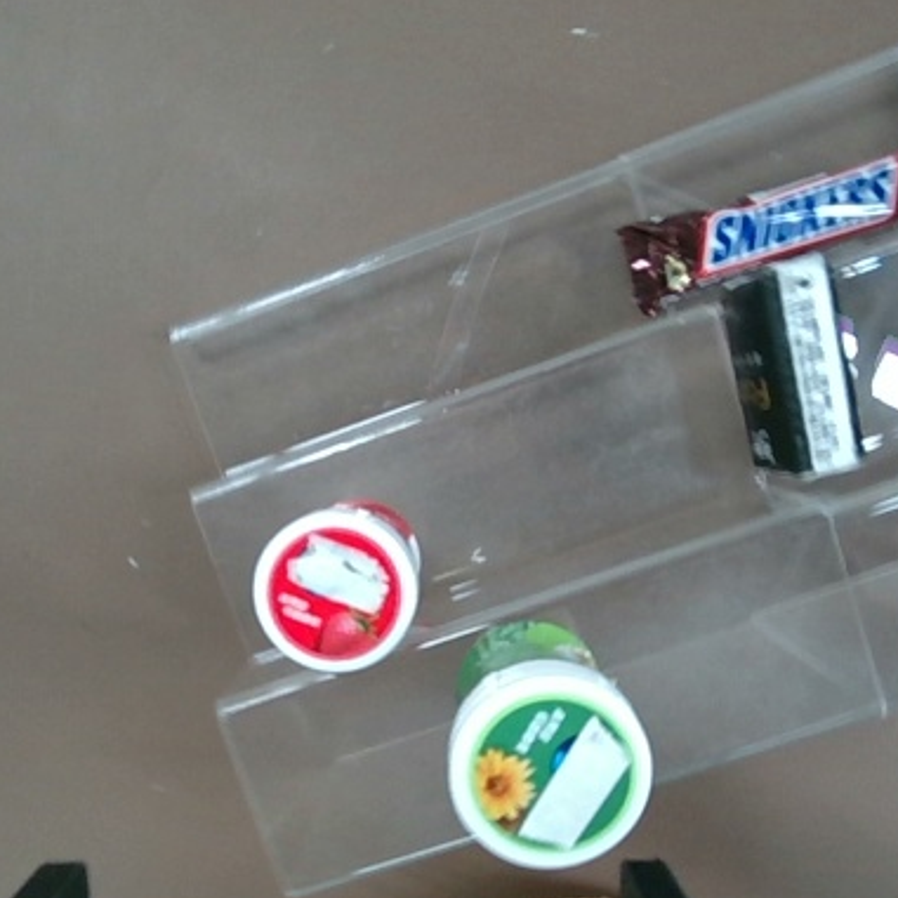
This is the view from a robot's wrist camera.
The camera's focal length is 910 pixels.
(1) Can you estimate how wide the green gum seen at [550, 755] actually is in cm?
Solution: approx. 5.5 cm
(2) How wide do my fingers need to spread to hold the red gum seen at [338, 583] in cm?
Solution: approx. 5.5 cm
